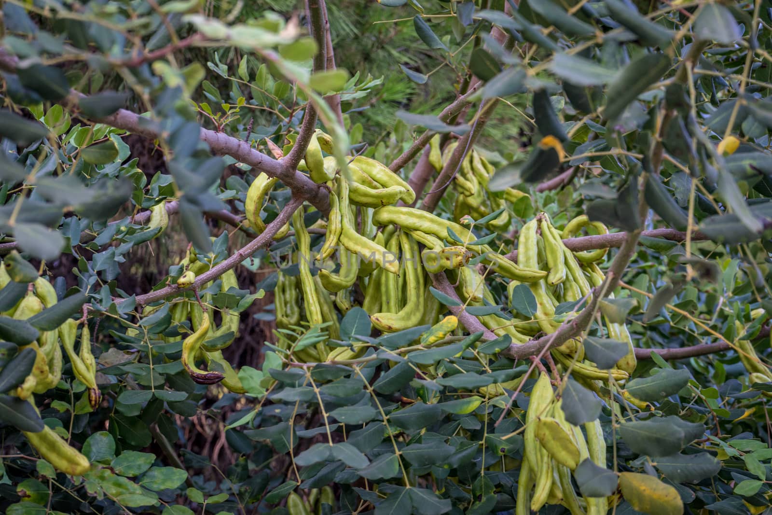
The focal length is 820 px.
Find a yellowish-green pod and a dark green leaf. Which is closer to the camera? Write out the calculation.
Yellowish-green pod: at (306, 270), depth ≈ 92.4 cm
Dark green leaf: at (634, 82), depth ≈ 57.6 cm
Depths: 57.6 < 92.4
Closer: dark green leaf
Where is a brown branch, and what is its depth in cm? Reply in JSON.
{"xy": [618, 239], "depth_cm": 90.2}
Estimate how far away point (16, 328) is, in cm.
67.4
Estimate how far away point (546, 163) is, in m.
0.623
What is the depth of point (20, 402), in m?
0.687
